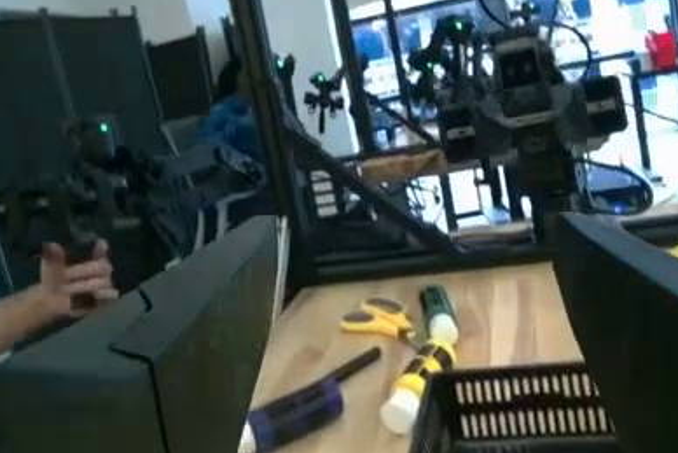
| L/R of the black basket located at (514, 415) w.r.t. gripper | Right |
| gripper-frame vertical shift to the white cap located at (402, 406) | Down 28.2 cm |
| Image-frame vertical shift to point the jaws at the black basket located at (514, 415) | Down |
